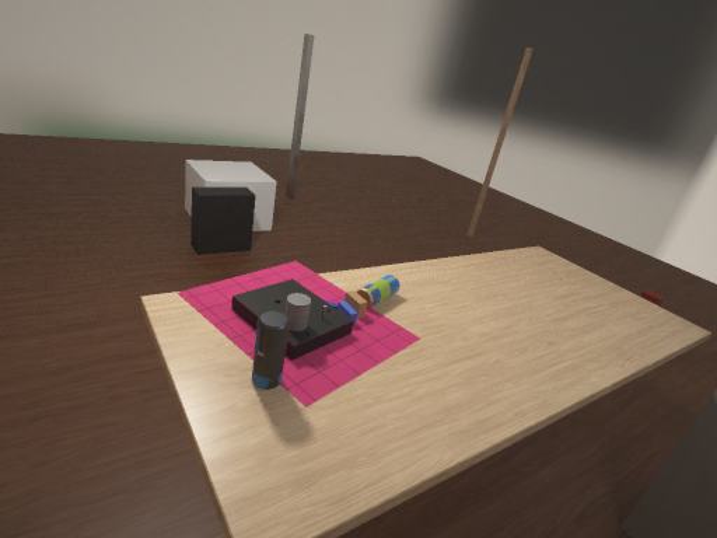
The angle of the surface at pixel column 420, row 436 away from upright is 90 deg.
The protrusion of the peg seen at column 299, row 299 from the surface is 6.1 cm.
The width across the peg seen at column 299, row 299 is 4.8 cm.
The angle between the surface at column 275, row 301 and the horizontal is 0 deg.
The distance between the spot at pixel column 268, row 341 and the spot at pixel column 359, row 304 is 33.3 cm.
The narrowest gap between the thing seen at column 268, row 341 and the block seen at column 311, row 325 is 4.9 cm.
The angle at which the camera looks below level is 25 deg.
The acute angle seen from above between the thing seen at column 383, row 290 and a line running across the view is 53 deg.
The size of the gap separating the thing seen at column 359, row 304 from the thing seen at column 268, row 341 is 27.5 cm.
